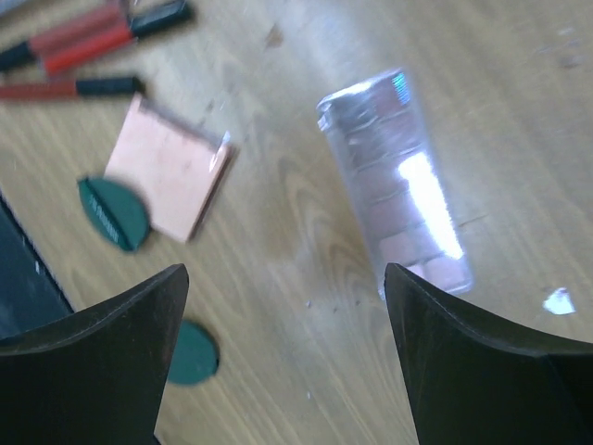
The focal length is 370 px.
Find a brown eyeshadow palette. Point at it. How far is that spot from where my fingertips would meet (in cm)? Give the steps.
Where the fingertips would meet: pixel (284, 272), depth ≈ 14.9 cm
Brown eyeshadow palette: pixel (372, 122), depth ≈ 20.3 cm
Ahead = object depth - fingertip depth = 20.3 - 14.9 = 5.4 cm
Right of the fingertips ≈ 4.7 cm
Down from the fingertips ≈ -7.6 cm
Straight-line distance = √(ahead² + right² + down²) = √(5.4² + 4.7² + (-7.6)²) = 10.4 cm
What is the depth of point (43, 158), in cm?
24.4
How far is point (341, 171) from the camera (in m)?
0.211
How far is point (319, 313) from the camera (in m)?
0.232
